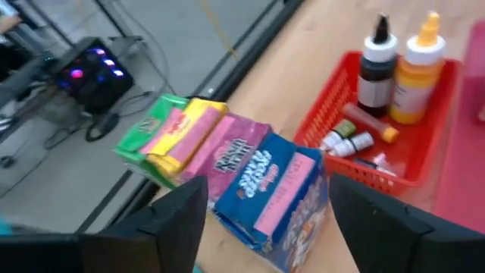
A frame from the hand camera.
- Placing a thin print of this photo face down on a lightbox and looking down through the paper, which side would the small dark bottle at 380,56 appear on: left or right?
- left
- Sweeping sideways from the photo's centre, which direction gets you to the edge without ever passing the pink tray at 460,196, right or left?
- left
